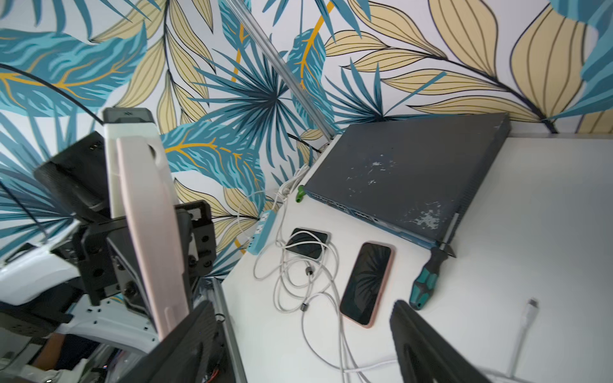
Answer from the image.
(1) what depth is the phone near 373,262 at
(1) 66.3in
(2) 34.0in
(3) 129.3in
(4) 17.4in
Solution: 4
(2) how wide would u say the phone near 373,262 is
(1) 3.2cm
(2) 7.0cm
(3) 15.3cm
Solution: 2
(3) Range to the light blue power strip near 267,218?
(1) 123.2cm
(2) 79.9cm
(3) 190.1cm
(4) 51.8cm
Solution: 2
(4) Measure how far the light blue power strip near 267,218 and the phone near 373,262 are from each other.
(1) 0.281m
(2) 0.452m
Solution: 2
